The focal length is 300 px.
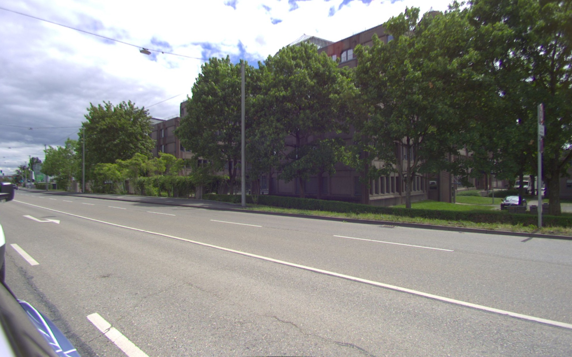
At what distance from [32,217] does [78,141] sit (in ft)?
149

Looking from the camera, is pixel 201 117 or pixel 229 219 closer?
pixel 229 219

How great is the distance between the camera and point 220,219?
13.1 metres

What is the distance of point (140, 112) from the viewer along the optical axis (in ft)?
158

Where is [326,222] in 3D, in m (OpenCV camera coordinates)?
(1.81, 1.75, 11.85)

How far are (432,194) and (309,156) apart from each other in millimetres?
25327

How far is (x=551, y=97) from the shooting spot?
1442 centimetres

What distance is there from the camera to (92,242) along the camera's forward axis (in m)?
7.61

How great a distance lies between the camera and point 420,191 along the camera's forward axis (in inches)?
1447

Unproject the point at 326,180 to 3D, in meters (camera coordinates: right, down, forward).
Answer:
(4.64, 0.32, 30.61)

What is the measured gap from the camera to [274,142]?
18935 millimetres

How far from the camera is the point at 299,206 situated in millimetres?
21328

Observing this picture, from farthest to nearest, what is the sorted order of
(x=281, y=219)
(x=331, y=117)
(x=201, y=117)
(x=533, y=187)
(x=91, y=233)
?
(x=533, y=187) → (x=201, y=117) → (x=331, y=117) → (x=281, y=219) → (x=91, y=233)

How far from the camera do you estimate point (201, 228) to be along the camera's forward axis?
10.1 metres

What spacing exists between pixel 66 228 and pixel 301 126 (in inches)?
527

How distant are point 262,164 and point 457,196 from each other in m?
34.3

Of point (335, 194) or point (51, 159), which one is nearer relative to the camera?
point (335, 194)

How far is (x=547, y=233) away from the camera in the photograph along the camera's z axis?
318 inches

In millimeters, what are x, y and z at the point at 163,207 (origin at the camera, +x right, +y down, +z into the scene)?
(-8214, 2030, 20728)

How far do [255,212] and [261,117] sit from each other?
7.97 meters

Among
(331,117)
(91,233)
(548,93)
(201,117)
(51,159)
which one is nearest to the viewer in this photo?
(91,233)

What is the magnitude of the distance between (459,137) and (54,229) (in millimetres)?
17254

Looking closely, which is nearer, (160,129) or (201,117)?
(201,117)
